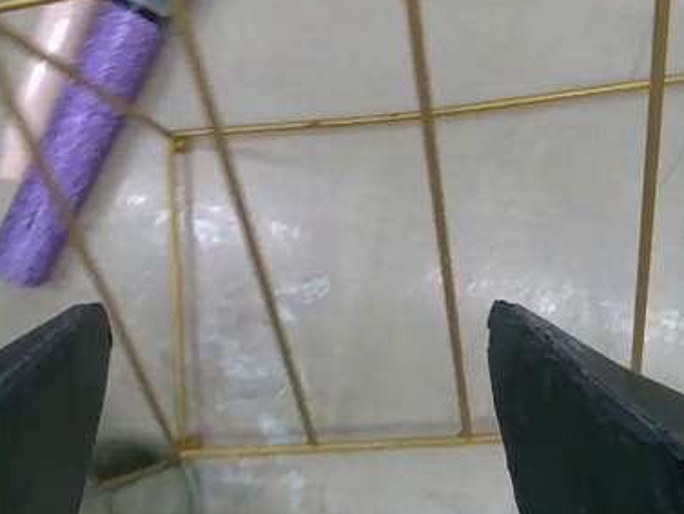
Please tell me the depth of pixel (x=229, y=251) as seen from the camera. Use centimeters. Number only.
48.4
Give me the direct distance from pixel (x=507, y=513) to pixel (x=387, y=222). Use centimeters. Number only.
17.5
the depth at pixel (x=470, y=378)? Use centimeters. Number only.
45.1
